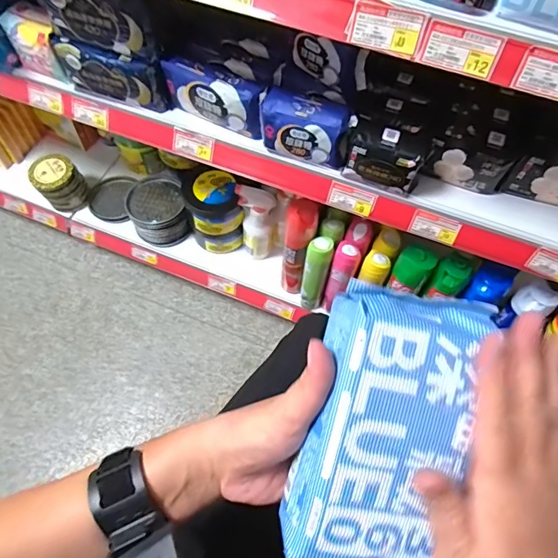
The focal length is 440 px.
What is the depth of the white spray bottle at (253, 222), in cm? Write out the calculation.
Edge pixels: (250, 186), (262, 259)
True size ≈ 16.4 cm
Size in pixels = √((262 - 250)² + (259 - 186)²) = 74 px
Distance from the camera = focal length · true size / size in pixels = 440 · 16.4 / 74 = 97.5 cm
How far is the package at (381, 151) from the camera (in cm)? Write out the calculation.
Edge pixels: (347, 145), (423, 164)
True size ≈ 11.4 cm
Size in pixels = √((423 - 347)² + (164 - 145)²) = 78 px
Distance from the camera = focal length · true size / size in pixels = 440 · 11.4 / 78 = 64.3 cm
